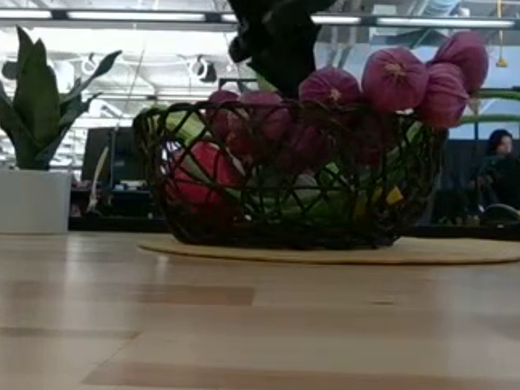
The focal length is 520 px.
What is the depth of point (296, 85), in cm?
49.5
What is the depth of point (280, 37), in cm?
46.5
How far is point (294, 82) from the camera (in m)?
0.493
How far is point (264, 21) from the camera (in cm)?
43.1
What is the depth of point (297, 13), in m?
0.422
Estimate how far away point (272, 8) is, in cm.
41.9
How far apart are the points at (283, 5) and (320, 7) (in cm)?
3.1
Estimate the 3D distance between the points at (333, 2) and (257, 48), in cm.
12.5
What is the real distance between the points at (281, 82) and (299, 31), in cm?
7.6
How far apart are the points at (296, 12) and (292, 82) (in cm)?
8.5
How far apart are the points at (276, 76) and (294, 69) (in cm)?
4.6
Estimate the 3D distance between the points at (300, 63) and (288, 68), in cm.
1.5
